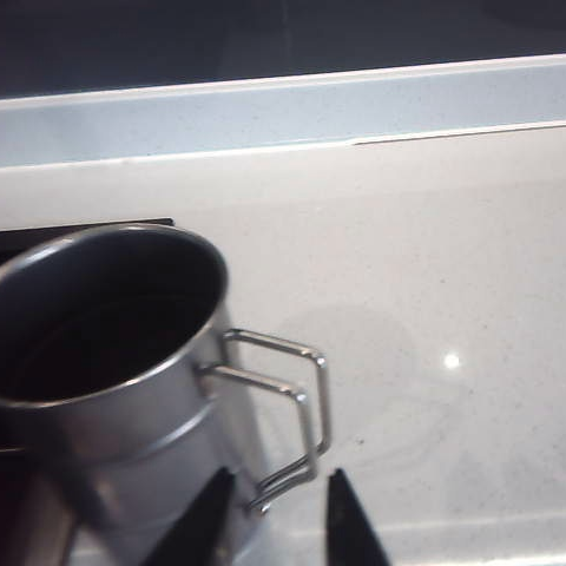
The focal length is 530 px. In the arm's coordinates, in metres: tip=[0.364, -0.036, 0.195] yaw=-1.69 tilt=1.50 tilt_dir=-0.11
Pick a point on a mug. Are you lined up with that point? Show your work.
Mug: at (116, 355)
Going straight down, the gripper lands: below the picture
Error right in the picture ≈ -0.075 m
Error up in the picture ≈ 0.085 m
Picture right, in the arm's axes = (cos(yaw), sin(yaw)) = (cos(-1.69), sin(-1.69)) = (-0.119, -0.993)
Picture up, in the arm's axes = (-sin(yaw), cos(yaw)) = (0.993, -0.119)
Move = error right · picture right + error up · picture up = -0.075 · (-0.119, -0.993) + 0.085 · (0.993, -0.119) = (0.093, 0.064) m
Goal = tip + move = (0.364, -0.036) + (0.093, 0.064) = (0.457, 0.028) m
Distance to move = √(0.093² + 0.064²) = 0.113 m
Lined up (within 0.02 m)? 0.113 ≥ 0.02, so no
